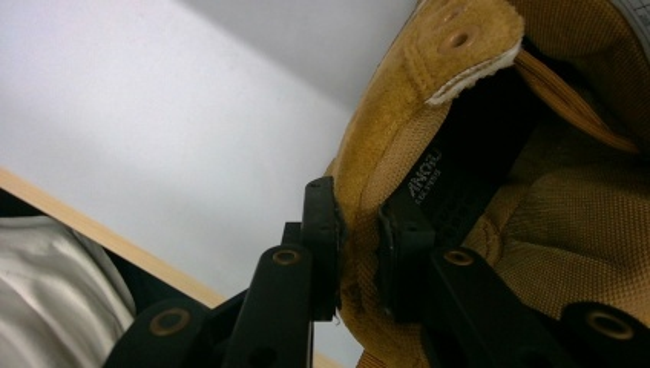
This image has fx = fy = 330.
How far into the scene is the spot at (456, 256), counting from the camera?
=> It's about 2.8 in away.
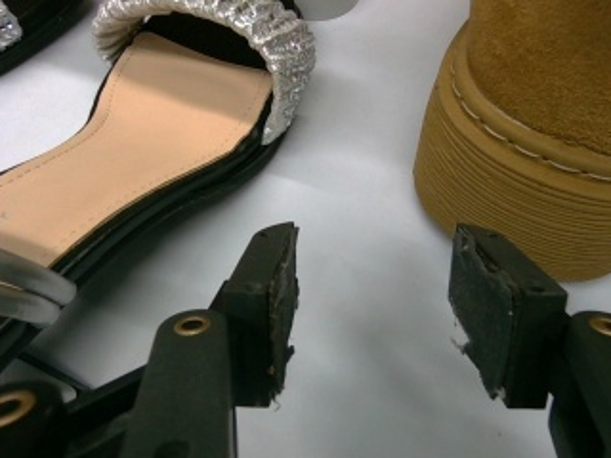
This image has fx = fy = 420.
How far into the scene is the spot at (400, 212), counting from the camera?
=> It's about 5.9 in away.
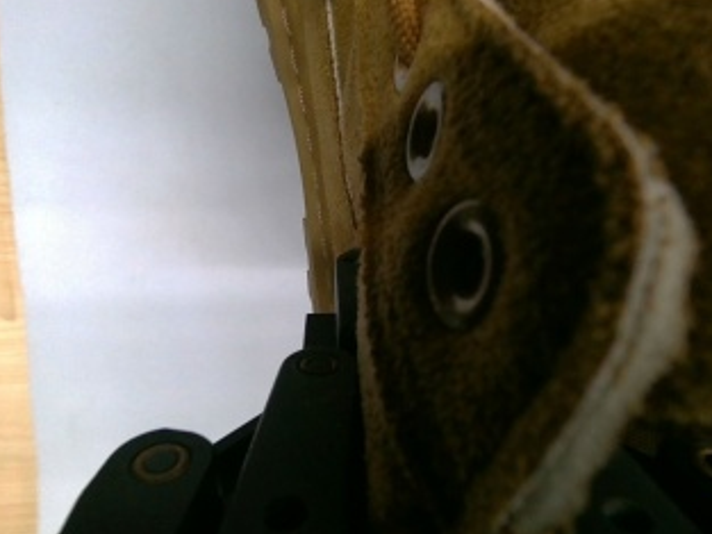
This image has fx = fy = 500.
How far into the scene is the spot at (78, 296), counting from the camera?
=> It's about 10.4 in away.
